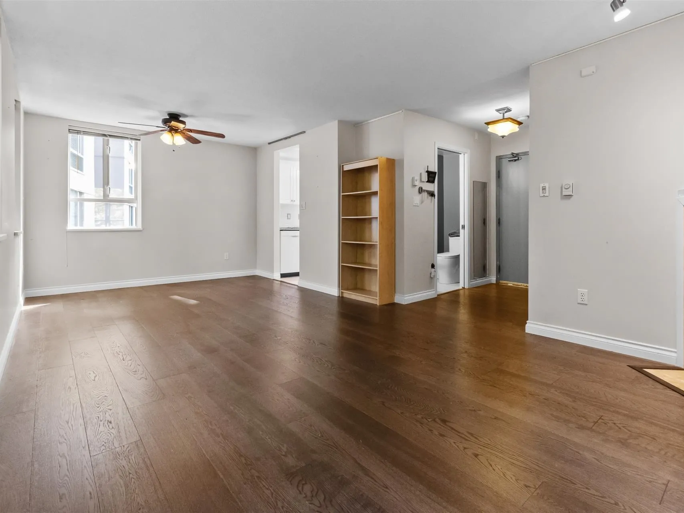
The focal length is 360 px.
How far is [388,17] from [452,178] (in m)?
5.05

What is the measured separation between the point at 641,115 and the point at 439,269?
3.75 meters

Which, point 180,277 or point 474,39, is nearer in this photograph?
point 474,39

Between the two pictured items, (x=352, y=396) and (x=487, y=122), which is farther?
(x=487, y=122)

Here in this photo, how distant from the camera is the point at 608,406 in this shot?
2040 millimetres

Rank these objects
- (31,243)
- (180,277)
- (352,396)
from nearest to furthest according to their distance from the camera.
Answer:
(352,396) < (31,243) < (180,277)

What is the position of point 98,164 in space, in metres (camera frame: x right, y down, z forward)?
(-3.73, -1.40, 5.44)

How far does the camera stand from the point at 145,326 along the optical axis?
3.53m

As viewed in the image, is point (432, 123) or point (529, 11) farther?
point (432, 123)

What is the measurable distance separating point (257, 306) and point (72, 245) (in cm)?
311

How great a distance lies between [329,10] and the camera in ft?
8.20

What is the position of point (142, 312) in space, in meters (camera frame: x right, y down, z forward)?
(-2.30, 0.64, 4.09)

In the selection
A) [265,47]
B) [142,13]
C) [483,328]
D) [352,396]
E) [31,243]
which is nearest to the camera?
[352,396]

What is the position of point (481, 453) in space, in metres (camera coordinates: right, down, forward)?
(0.60, 0.86, 1.60)

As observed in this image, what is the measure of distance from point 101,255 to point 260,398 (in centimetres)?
475

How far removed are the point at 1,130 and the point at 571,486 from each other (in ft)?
12.2

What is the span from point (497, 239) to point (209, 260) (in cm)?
510

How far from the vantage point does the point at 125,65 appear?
3.32 metres

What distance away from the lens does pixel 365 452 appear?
5.22ft

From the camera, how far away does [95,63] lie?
328 cm

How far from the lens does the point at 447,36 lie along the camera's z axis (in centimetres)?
286

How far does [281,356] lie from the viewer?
2748mm

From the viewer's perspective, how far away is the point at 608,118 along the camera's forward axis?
9.68 ft
